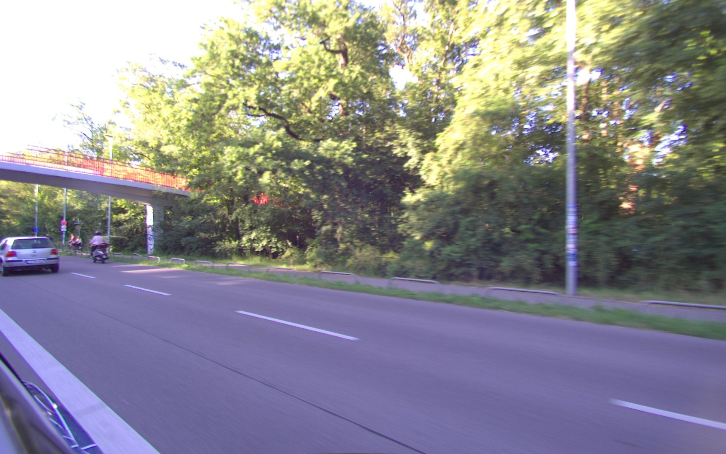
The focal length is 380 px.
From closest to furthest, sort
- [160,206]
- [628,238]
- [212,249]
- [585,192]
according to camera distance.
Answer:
[628,238] < [585,192] < [212,249] < [160,206]

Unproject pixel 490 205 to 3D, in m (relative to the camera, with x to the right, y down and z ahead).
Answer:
(4.23, -0.62, 11.99)

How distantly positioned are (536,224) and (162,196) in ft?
83.2

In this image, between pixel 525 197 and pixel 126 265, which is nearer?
pixel 525 197

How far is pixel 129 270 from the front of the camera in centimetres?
1549

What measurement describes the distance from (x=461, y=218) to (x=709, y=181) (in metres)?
6.30

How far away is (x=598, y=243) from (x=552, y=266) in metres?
1.36

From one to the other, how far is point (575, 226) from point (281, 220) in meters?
16.2

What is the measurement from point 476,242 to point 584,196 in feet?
12.1

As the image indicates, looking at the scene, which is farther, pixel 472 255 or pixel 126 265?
pixel 126 265

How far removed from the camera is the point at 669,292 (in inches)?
382

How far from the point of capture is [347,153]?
14821 mm

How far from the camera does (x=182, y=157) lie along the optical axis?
22.4 meters

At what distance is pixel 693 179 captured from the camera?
9710mm

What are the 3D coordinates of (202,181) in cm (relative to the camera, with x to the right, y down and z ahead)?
(-930, -261, 2268)

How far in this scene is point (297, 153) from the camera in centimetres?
1469

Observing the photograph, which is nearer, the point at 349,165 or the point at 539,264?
the point at 539,264

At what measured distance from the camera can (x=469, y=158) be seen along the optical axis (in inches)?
568

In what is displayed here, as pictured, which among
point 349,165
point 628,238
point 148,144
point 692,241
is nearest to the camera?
point 692,241

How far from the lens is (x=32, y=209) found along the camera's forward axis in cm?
5591

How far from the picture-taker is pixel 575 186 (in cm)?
968

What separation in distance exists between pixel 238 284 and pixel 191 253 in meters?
17.9

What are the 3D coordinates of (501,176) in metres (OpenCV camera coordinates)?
(4.38, -1.45, 11.49)
